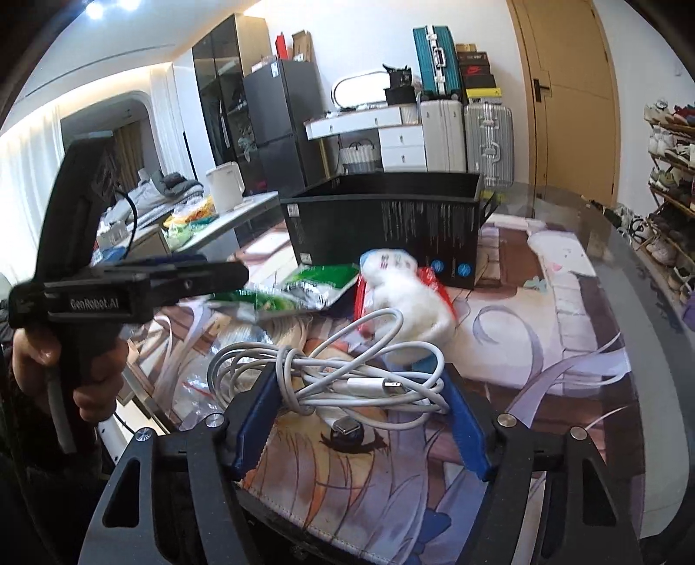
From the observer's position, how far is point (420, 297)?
136mm

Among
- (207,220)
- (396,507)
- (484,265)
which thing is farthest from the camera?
(207,220)

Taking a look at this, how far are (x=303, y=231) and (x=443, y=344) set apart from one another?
0.566ft

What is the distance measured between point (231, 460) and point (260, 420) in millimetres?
23

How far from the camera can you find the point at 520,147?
1.664 metres

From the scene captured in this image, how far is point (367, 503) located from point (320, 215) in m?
0.211

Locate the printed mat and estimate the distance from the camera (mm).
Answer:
[542,347], 142 mm

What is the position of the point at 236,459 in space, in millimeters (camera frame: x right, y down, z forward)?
(-34, 44, 59)

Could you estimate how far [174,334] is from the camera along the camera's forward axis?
0.209 metres

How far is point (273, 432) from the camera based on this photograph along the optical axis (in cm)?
12.6

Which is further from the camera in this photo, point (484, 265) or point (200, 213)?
point (200, 213)

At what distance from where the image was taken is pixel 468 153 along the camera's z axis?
60.84 inches

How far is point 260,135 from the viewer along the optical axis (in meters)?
2.071

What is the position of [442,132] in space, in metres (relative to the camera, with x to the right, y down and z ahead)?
(0.568, -1.174, 1.522)

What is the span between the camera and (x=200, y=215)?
1099 millimetres

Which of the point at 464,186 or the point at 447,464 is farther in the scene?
the point at 464,186

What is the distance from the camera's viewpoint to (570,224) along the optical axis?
299 millimetres

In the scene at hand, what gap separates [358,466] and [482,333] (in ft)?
0.371

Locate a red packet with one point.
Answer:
[434,286]
